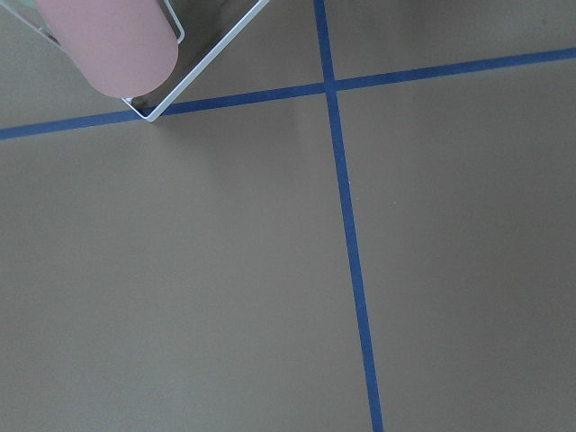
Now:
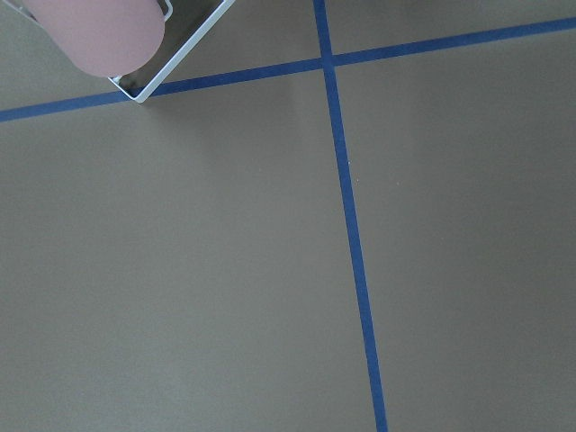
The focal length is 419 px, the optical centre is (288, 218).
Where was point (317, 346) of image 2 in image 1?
[316, 359]
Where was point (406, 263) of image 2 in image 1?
[403, 279]
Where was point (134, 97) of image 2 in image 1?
[145, 116]
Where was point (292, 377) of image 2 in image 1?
[292, 389]
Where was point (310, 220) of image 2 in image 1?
[312, 236]
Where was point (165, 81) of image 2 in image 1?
[175, 101]
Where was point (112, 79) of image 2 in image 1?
[126, 100]
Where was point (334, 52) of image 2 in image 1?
[336, 78]
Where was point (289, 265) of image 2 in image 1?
[290, 280]
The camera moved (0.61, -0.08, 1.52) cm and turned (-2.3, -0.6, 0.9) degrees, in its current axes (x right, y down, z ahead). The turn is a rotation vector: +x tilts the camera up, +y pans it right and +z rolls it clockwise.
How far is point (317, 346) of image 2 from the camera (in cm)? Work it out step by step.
In image 1: (316, 359)
Lens distortion: small
With the camera's turn undone = (316, 359) rotated by (2.3, 0.6, -0.9) degrees = (322, 340)
Disparity in y = 340 - 346 = -6 px, too small to triangulate
Depth ≈ 38.5 cm
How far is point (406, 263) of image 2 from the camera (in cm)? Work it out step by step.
In image 1: (403, 279)
Lens distortion: small
With the camera's turn undone = (403, 279) rotated by (2.3, 0.6, -0.9) degrees = (408, 260)
Disparity in y = 260 - 263 = -3 px, too small to triangulate
Depth ≈ 37.9 cm
